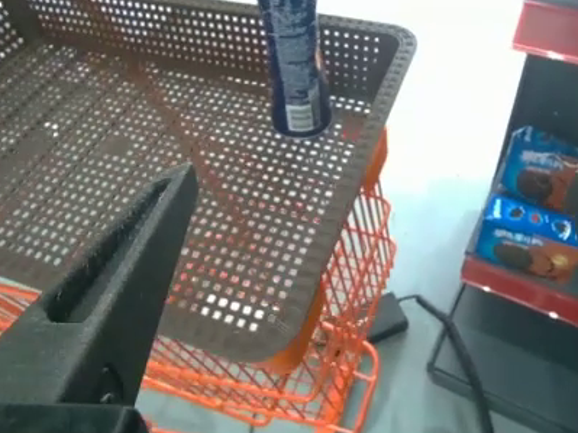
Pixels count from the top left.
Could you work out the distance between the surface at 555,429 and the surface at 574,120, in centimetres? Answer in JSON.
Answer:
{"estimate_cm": 58.6}
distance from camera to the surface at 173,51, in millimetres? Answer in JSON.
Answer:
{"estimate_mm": 567}
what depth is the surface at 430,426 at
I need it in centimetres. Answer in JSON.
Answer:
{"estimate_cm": 92.6}
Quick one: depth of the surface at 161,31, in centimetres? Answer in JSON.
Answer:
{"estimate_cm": 55.8}
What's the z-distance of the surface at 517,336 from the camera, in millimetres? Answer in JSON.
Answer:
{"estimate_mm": 955}
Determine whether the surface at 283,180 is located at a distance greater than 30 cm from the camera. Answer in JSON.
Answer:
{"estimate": true}
